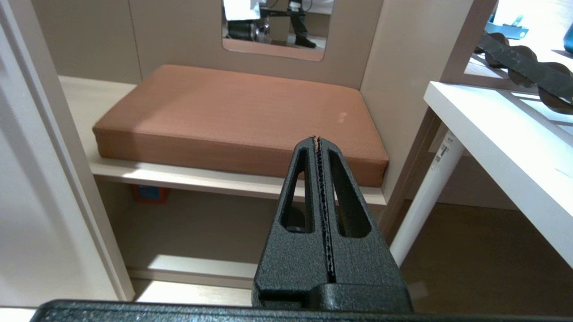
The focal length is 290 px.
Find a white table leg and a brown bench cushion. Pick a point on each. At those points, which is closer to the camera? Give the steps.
White table leg: at (450, 151), depth ≈ 49.2 cm
Brown bench cushion: at (207, 119), depth ≈ 70.6 cm
Depths: 49.2 < 70.6
Answer: white table leg
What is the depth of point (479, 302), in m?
0.97
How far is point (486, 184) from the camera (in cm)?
137.1
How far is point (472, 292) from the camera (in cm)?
99.5
